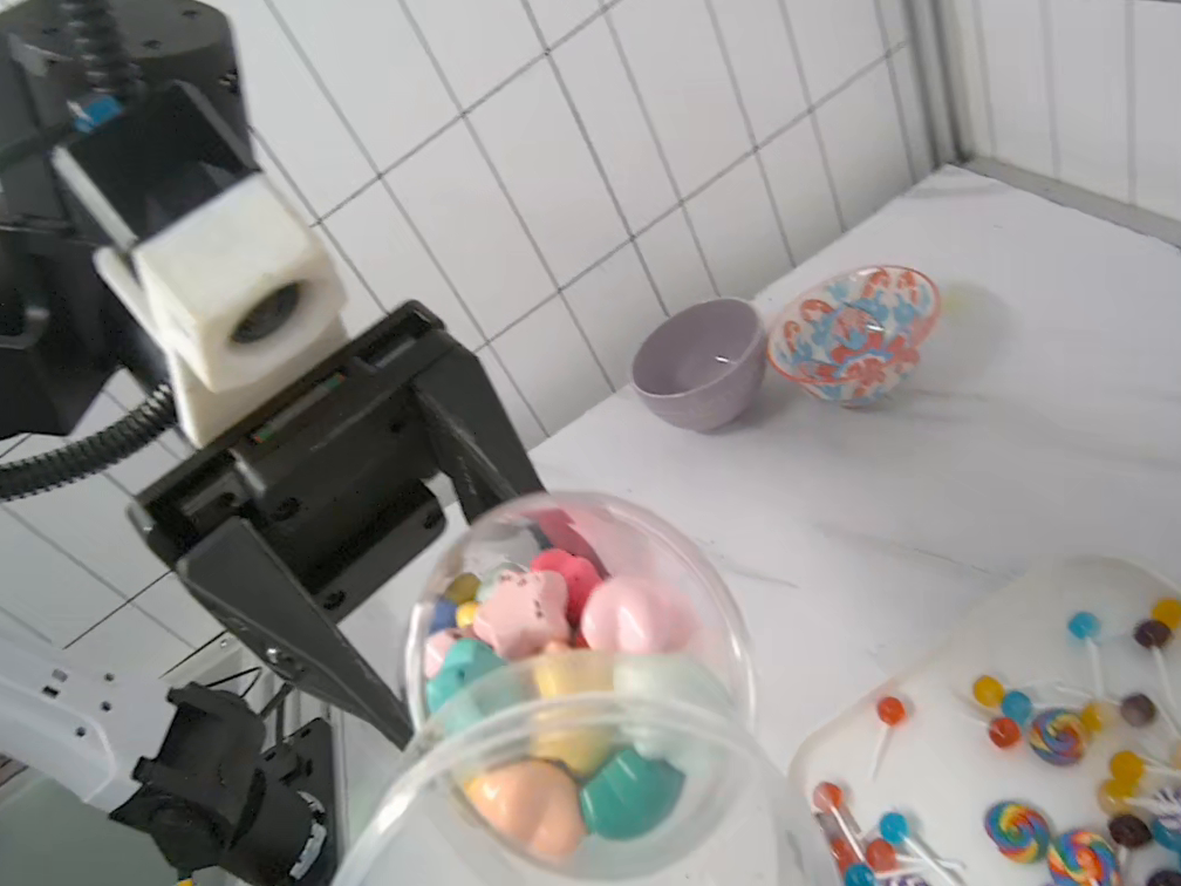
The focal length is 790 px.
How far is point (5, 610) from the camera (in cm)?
74.1
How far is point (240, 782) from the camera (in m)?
0.502
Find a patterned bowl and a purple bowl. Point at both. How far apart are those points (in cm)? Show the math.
Patterned bowl: pixel (852, 333), depth ≈ 62.3 cm
Purple bowl: pixel (680, 356), depth ≈ 67.9 cm
Offset across the image ≈ 13.0 cm
Depth offset = 67.9 - 62.3 = 5.6 cm
Total distance = sqrt(offset across the image^2 + depth offset^2) = sqrt(13.0^2 + 5.6^2) = 14.2 cm
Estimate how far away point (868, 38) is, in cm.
70.5
